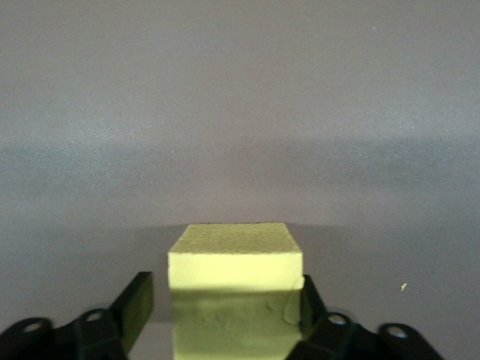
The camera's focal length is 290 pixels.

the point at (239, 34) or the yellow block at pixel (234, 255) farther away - The point at (239, 34).
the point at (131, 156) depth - 184 millimetres.
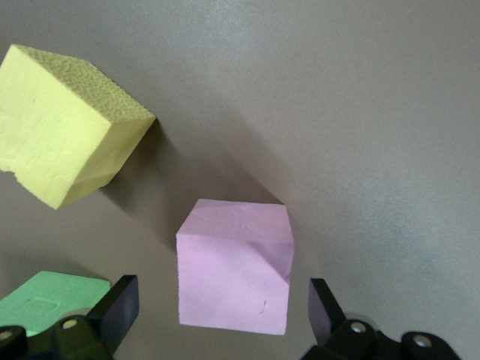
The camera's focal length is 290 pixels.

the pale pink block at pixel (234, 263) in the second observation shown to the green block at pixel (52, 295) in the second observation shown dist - 154 millimetres.
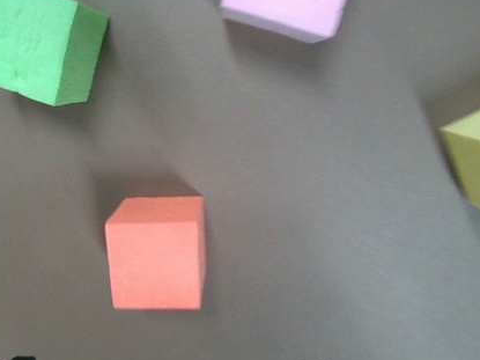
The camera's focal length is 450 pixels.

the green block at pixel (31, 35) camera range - 250 millimetres.
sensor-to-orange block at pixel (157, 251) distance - 281 millimetres.
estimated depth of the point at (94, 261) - 346 millimetres.
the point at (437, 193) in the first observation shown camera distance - 186 millimetres.
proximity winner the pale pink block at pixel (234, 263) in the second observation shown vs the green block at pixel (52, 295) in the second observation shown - The pale pink block.
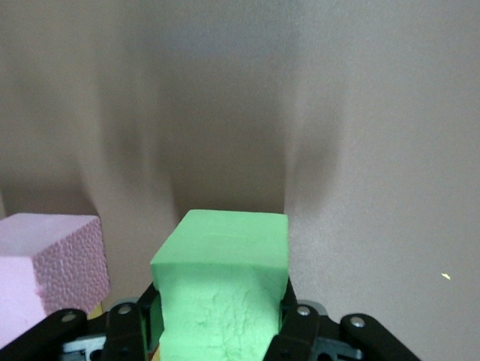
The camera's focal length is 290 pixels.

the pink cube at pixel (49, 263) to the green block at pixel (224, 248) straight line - 101 millimetres.
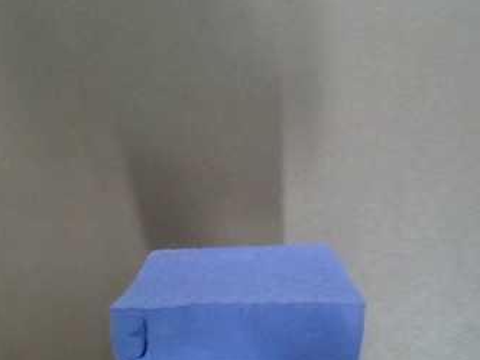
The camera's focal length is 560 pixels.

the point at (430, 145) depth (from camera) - 241 millimetres.
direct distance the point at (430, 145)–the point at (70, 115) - 160 millimetres.
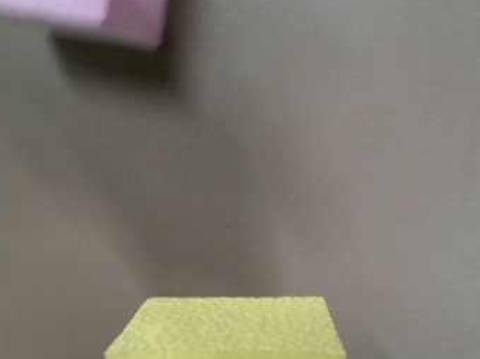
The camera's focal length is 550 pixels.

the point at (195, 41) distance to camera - 271 millimetres.
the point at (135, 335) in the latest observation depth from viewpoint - 140 millimetres.
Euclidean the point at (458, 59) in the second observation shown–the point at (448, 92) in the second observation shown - 20 millimetres.
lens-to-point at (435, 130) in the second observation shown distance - 187 millimetres.
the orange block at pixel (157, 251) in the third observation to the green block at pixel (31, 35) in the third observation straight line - 147 millimetres.
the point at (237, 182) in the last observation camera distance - 270 millimetres.
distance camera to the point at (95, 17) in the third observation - 282 millimetres.
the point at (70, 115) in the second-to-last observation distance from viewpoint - 257 millimetres.
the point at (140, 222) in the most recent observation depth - 284 millimetres.
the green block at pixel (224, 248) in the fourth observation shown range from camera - 132 millimetres.
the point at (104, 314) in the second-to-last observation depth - 271 millimetres.
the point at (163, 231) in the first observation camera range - 188 millimetres.
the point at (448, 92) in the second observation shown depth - 181 millimetres.
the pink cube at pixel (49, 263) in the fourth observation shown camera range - 156 millimetres.
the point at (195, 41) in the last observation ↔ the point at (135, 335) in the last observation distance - 168 millimetres.
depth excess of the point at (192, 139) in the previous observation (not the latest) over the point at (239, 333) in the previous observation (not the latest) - 125 millimetres.
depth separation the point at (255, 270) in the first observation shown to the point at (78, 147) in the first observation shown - 55 millimetres.
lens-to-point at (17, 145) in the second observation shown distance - 150 millimetres.
